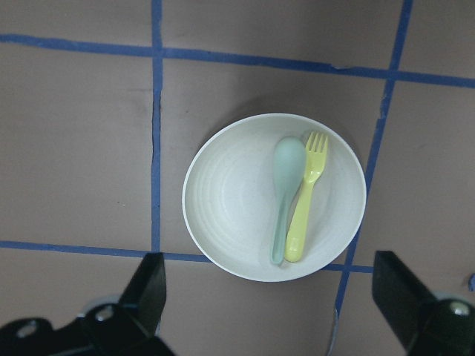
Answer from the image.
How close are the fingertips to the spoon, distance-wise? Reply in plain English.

The gap between the jaw tips and the spoon is about 9.1 inches.

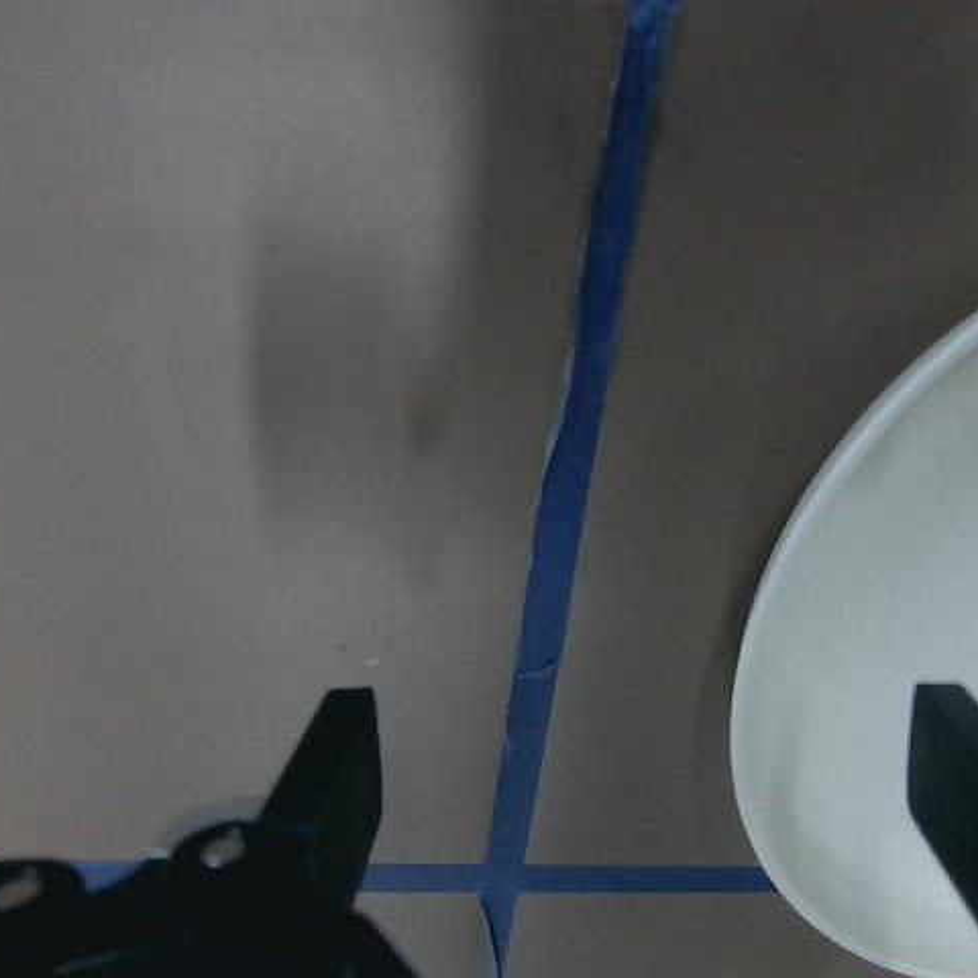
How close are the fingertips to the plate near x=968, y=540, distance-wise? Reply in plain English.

The gap between the jaw tips and the plate is about 4.0 inches.

